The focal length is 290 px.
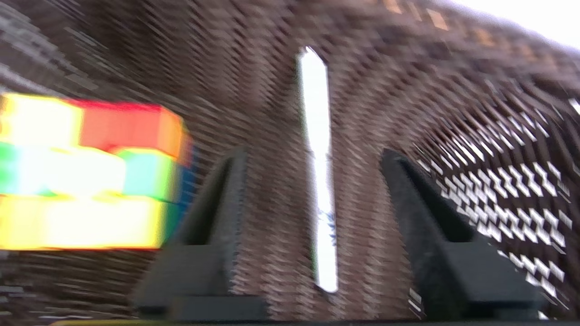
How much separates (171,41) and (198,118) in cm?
5.2

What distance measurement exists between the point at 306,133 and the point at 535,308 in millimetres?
144

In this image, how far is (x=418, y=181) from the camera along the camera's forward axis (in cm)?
11.0

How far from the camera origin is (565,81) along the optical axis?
0.124 meters

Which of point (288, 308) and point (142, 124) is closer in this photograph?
point (142, 124)

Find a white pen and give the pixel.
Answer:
[317, 172]

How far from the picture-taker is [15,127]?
0.359 ft

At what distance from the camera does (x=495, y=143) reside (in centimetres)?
16.5

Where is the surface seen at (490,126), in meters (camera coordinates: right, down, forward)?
(0.114, -0.022, 0.165)

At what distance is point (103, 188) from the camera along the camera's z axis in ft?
0.365

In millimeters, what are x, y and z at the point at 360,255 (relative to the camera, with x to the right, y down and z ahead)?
(46, 59, 189)

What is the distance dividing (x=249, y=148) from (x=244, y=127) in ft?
0.048

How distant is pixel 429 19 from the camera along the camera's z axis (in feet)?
0.375

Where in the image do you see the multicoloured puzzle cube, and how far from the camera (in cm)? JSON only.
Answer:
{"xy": [86, 174], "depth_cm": 11.1}

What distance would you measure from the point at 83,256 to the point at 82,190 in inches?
2.85

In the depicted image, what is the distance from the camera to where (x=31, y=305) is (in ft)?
0.475

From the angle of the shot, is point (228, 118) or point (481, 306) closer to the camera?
point (481, 306)

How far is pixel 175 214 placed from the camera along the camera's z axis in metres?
0.137
